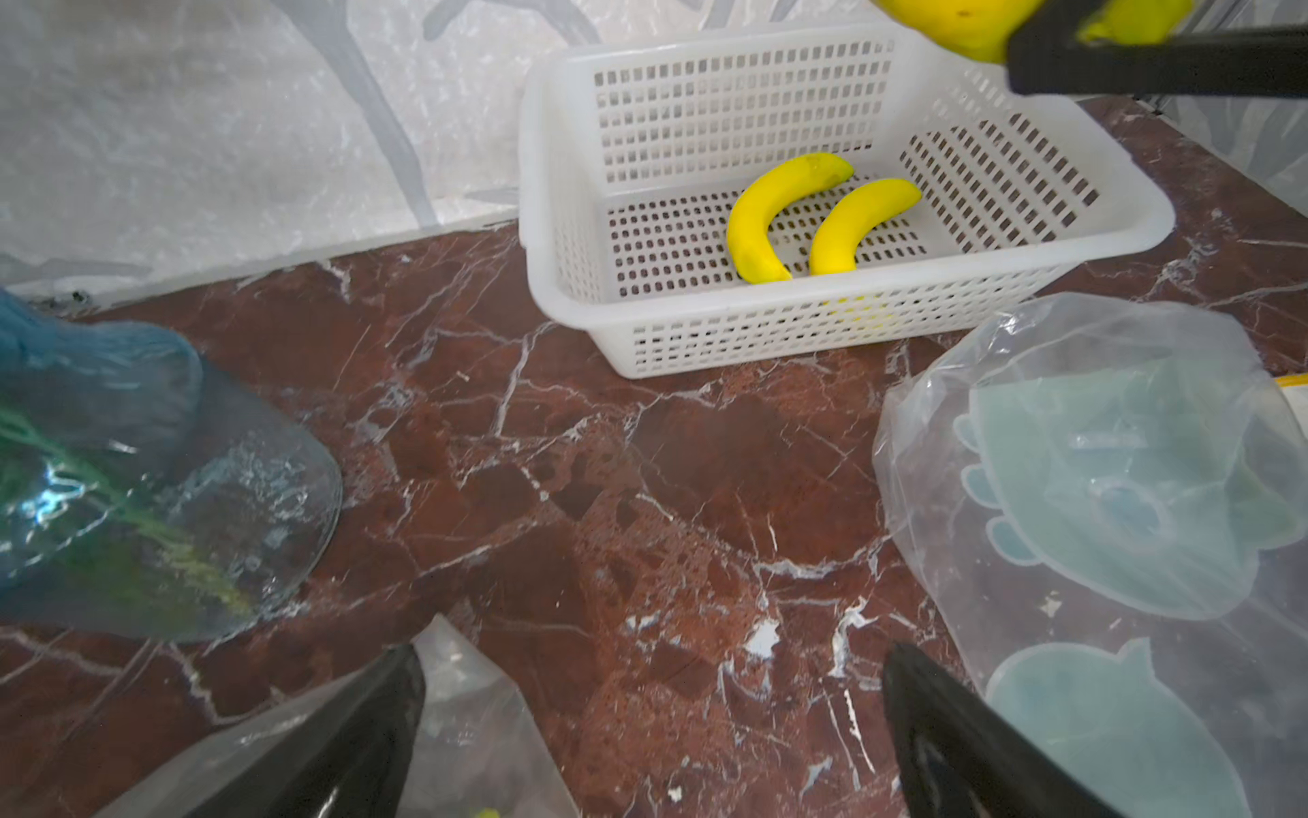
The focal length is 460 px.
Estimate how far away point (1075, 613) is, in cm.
24.5
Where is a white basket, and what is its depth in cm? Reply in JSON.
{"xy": [651, 126], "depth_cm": 39.0}
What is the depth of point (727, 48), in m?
0.36
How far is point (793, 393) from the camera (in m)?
0.32
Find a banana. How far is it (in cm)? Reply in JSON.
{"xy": [811, 174], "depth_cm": 39.0}
